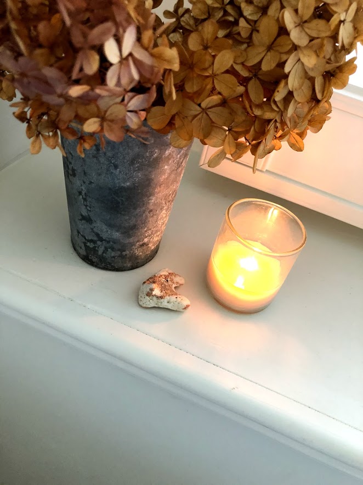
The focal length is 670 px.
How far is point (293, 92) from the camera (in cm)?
42.5
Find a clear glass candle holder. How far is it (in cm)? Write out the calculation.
Location: (254, 254)
Opposite edges: (228, 308), (276, 204)
Size in pixels = √((276 - 228)² + (308 - 204)²) = 115 px
Physical size ≈ 9.8 cm
Distance = focal length · physical size / size in pixels = 670 · 9.8 / 115 = 57.1 cm
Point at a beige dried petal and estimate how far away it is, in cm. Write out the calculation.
Location: (296, 77)
Opposite edges: (293, 90), (300, 61)
Size in pixels = √((300 - 293)² + (90 - 61)²) = 30 px
Physical size ≈ 1.9 cm
Distance = focal length · physical size / size in pixels = 670 · 1.9 / 30 = 42.4 cm
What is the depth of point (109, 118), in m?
0.404
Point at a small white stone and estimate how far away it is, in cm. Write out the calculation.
Location: (163, 291)
Opposite edges: (140, 288), (189, 301)
Size in pixels = √((189 - 140)² + (301 - 288)²) = 51 px
Physical size ≈ 4.3 cm
Distance = focal length · physical size / size in pixels = 670 · 4.3 / 51 = 56.5 cm
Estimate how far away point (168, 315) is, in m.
0.564
